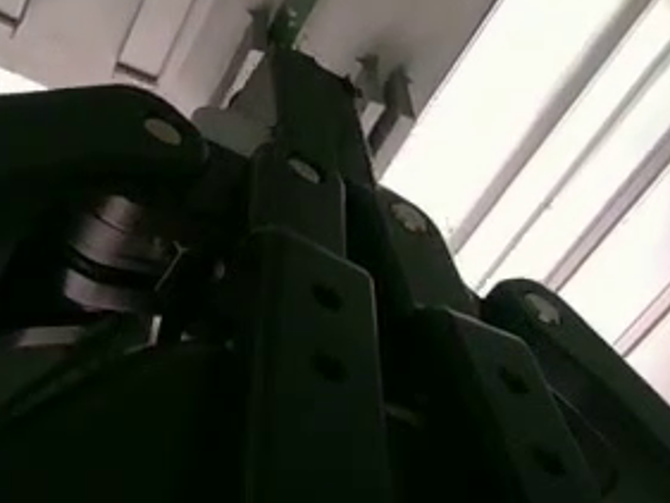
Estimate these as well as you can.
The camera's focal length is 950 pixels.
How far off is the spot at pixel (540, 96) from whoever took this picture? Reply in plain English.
The spot at pixel (540, 96) sits about 11.7 inches away.
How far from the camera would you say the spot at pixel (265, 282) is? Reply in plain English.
Roughly 3.7 inches.
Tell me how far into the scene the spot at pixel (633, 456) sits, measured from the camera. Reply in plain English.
4.4 inches.
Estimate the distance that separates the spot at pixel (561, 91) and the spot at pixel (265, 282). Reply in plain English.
Around 8.7 inches, point to point.
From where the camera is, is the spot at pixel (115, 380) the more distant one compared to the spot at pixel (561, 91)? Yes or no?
No
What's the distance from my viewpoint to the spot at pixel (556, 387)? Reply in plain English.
Roughly 4.7 inches from the viewpoint.
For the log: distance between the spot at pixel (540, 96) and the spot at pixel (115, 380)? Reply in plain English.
9.3 inches or so.
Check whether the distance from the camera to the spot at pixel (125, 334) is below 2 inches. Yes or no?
No
